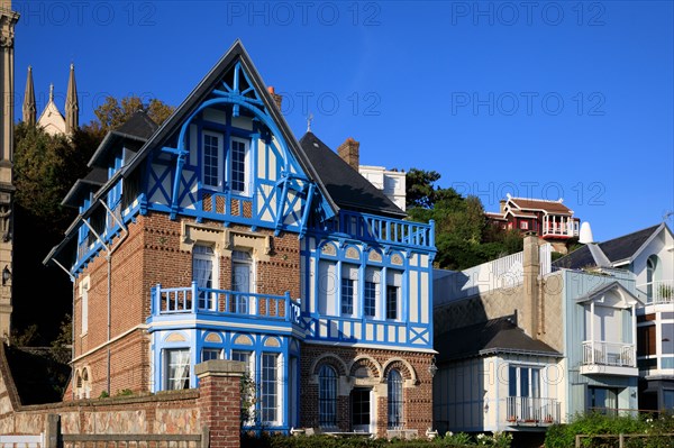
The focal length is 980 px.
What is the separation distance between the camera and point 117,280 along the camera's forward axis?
26.4m

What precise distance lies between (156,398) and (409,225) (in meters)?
14.5

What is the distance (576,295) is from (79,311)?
54.1ft

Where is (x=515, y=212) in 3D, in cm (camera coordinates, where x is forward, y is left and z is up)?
(7419, -1342, 85)

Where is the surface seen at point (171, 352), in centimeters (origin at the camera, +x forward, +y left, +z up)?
(2367, 398, -308)

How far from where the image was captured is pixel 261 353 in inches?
952

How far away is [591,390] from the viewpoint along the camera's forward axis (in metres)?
33.5

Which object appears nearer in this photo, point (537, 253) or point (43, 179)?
point (537, 253)

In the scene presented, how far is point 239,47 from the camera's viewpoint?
82.5ft

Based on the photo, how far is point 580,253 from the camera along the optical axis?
131 feet

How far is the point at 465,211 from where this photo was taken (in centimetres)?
6166

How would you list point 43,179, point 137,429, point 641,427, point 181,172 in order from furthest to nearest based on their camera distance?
1. point 43,179
2. point 641,427
3. point 181,172
4. point 137,429

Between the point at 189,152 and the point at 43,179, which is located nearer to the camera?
the point at 189,152

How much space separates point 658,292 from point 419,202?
2913cm

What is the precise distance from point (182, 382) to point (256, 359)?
74.1 inches

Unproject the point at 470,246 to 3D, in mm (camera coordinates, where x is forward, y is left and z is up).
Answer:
(57375, -7758, -1309)

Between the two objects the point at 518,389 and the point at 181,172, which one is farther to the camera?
the point at 518,389

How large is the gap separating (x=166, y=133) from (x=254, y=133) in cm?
299

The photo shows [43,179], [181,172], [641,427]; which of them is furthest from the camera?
[43,179]

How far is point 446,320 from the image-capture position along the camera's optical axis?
38438 millimetres

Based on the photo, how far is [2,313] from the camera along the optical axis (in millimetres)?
36562

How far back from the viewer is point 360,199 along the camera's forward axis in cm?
3012

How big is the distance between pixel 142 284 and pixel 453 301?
1717 centimetres
